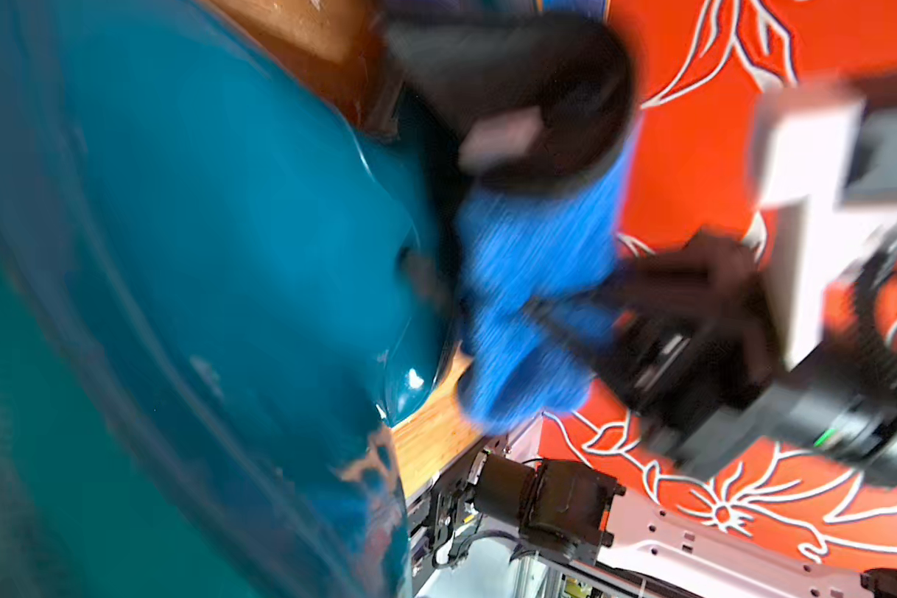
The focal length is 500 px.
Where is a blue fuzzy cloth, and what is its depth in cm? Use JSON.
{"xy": [538, 246], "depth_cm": 20.7}
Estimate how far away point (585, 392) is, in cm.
24.8
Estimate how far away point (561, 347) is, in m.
0.23
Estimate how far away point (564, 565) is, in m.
0.53
